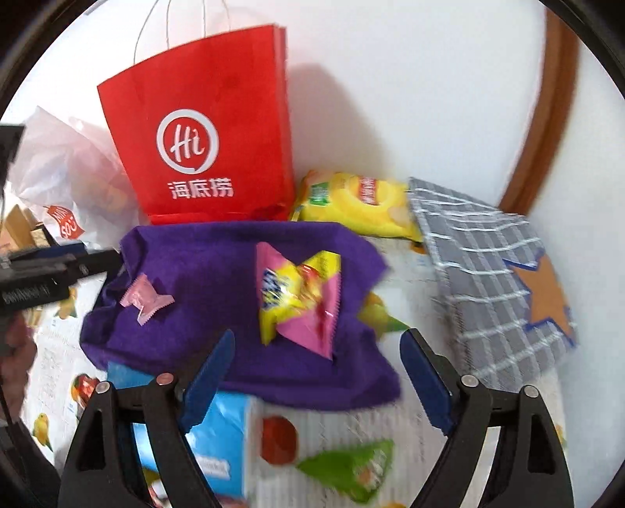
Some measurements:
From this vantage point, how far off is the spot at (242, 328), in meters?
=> 0.245 m
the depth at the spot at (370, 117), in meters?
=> 0.313 m
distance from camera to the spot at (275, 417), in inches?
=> 7.5 in
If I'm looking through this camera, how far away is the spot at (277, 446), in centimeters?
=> 17.3 cm
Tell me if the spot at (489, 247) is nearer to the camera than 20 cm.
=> no
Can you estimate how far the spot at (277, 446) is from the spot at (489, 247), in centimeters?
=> 39.2 cm
